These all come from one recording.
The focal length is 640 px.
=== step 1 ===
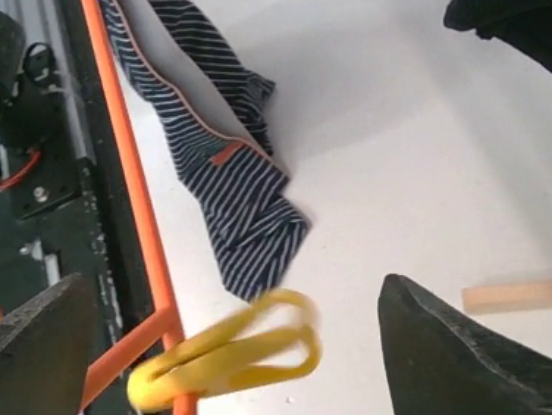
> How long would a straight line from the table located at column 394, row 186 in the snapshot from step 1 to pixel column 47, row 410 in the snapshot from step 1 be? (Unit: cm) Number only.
41.4
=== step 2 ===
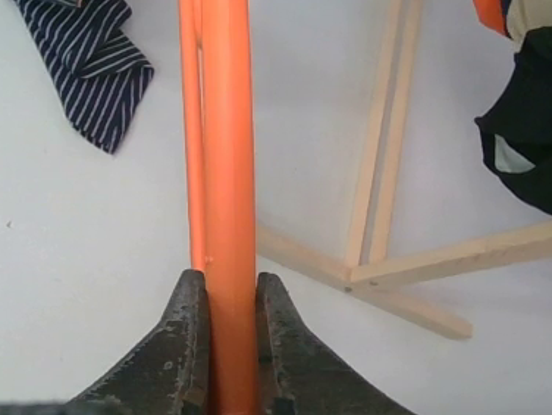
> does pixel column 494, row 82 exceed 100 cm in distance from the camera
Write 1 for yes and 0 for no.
0
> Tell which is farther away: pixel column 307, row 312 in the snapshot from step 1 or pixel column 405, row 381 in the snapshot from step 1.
pixel column 307, row 312 in the snapshot from step 1
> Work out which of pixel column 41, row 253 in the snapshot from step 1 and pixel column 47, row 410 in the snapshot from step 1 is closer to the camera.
pixel column 47, row 410 in the snapshot from step 1
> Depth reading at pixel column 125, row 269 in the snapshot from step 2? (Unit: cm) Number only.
42.3
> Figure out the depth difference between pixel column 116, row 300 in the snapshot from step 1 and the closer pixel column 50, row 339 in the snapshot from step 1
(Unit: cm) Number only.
41.1
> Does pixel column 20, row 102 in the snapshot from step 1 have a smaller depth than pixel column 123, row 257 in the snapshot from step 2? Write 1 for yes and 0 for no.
0
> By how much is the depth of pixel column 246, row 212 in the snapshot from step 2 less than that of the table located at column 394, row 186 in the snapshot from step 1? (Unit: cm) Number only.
37.8
